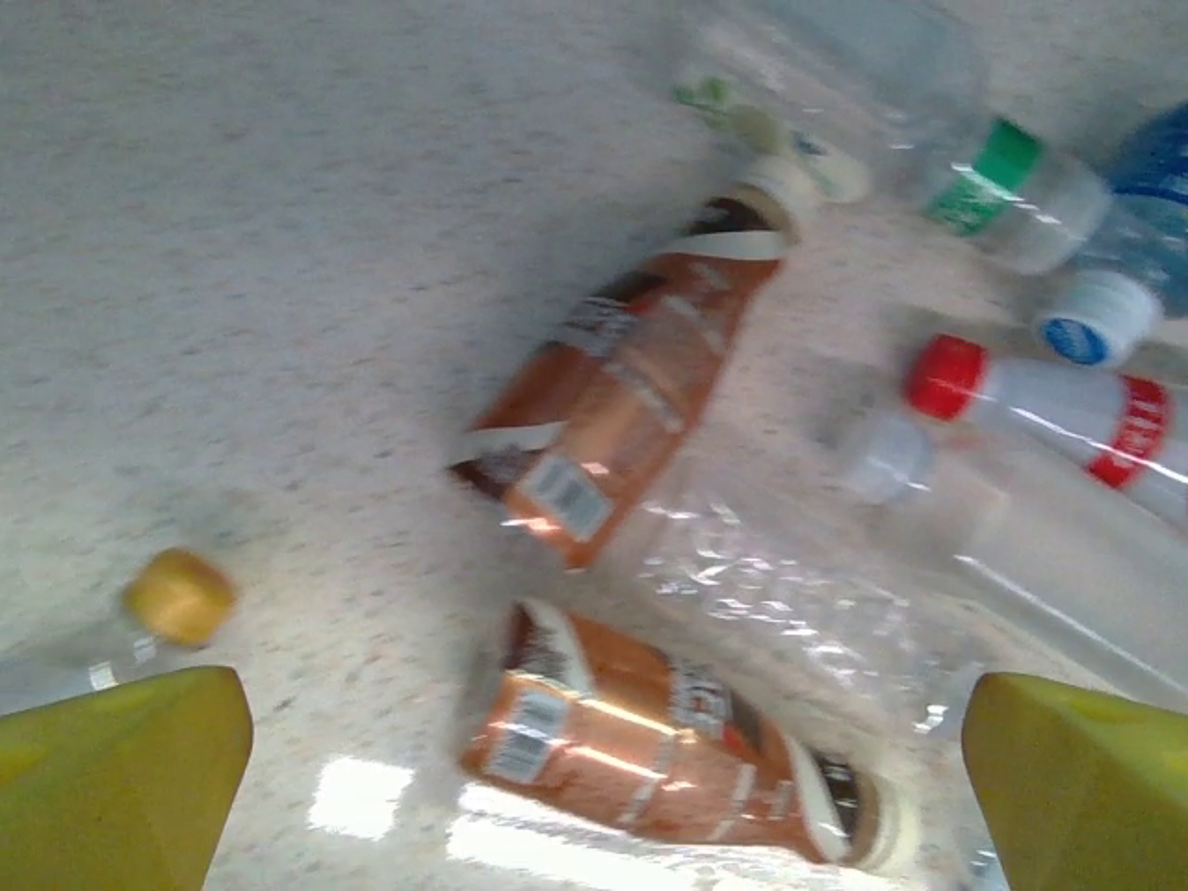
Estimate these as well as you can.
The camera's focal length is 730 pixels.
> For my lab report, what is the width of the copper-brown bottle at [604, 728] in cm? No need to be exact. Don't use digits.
Five centimetres
